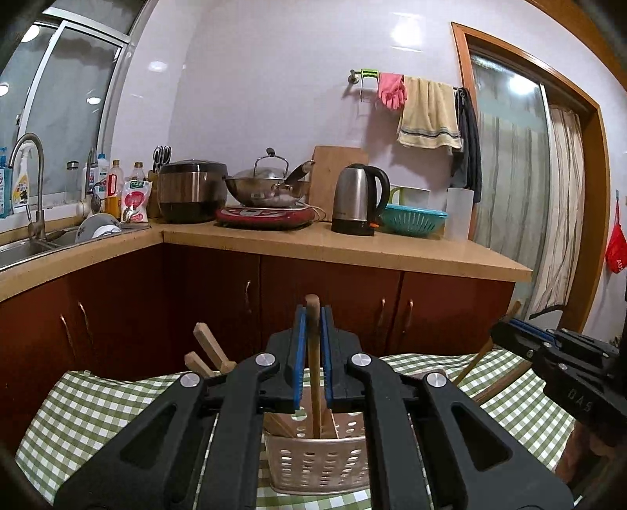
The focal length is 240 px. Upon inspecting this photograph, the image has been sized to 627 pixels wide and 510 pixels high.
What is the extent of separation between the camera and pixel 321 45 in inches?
36.66

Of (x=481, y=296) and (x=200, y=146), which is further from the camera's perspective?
(x=200, y=146)

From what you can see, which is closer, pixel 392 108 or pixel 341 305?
pixel 341 305

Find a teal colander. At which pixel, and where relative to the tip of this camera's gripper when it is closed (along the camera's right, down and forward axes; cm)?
(414, 220), offset (35.5, -15.3, 67.1)

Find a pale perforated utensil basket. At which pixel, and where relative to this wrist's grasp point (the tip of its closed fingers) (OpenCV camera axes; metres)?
(319, 461), offset (0.005, 0.140, 0.017)

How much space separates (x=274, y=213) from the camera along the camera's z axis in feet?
2.414

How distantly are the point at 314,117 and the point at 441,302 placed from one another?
98.0 centimetres

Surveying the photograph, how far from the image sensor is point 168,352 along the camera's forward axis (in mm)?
701

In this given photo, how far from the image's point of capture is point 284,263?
612 millimetres

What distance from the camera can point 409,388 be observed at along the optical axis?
68 mm

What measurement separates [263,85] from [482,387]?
1.471 meters

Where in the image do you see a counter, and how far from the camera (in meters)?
(353, 245), 0.604 meters

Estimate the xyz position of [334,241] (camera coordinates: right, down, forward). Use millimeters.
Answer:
(55, -32, 640)

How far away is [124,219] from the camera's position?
745 mm

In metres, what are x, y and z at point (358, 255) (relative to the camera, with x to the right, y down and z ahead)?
(0.106, 0.005, 0.563)

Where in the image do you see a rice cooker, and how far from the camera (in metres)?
(192, 190), 0.771 metres

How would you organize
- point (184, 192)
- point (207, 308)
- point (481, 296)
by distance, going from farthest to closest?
point (184, 192), point (207, 308), point (481, 296)

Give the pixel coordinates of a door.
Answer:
(521, 177)

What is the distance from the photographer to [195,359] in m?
0.097

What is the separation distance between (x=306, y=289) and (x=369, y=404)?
56.1 cm

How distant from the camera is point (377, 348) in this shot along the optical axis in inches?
24.55

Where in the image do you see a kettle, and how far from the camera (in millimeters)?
(359, 200), 746 millimeters
